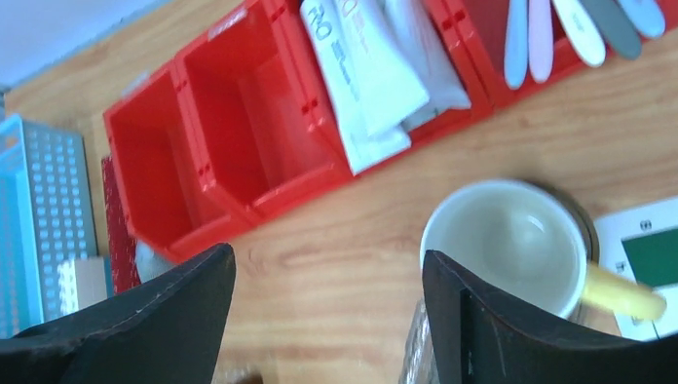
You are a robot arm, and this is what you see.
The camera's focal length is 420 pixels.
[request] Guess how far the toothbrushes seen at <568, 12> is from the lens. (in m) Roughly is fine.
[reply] 0.27 m
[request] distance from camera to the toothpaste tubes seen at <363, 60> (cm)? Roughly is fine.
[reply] 30 cm
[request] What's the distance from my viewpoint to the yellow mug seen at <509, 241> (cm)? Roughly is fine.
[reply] 25 cm
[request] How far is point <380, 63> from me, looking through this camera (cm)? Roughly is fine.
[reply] 29 cm
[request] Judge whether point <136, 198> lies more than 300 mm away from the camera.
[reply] yes
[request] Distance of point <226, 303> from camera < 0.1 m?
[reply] no
